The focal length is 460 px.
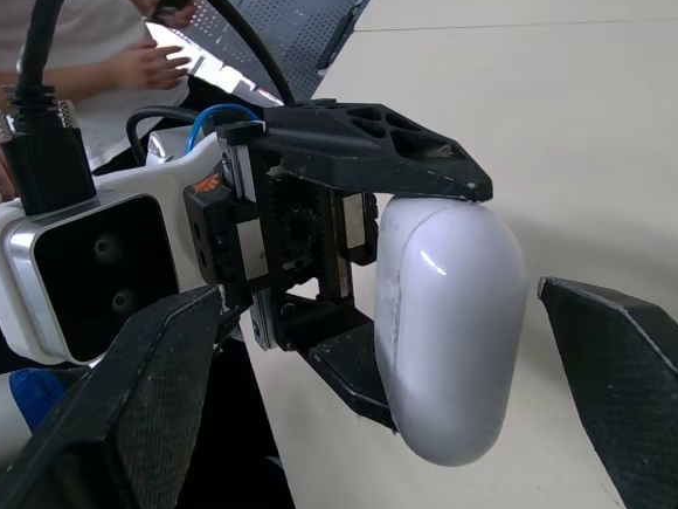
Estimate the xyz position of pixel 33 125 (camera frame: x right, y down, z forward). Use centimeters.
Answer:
(-8.3, -3.5, 12.3)

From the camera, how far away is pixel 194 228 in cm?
15.0

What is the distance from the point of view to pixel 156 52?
0.924 m

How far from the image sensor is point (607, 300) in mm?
77

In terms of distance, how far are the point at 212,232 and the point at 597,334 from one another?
103mm

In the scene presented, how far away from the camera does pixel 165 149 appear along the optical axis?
193mm

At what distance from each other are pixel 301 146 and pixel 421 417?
6.8 centimetres

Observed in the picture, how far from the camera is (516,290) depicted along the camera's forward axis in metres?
0.081

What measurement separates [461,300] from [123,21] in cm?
110.2

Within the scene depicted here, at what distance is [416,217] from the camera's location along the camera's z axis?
0.084 metres

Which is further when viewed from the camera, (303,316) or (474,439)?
(303,316)

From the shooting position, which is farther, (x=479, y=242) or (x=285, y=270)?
(x=285, y=270)

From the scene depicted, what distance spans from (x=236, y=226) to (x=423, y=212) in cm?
7.3

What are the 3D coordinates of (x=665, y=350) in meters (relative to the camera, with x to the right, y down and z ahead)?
(0.047, 0.014, 0.065)

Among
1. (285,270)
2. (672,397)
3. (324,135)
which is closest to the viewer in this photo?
(672,397)

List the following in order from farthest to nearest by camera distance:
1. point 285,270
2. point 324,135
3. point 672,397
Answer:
point 285,270 → point 324,135 → point 672,397

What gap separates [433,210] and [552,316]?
0.033 m

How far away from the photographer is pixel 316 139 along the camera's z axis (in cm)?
10.9

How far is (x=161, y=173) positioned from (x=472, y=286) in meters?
0.119

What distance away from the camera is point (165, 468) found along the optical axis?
0.229ft

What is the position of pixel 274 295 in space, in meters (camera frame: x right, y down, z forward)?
(-0.022, 0.014, 0.152)

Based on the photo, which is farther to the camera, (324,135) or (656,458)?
(324,135)

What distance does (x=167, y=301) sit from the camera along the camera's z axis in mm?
87
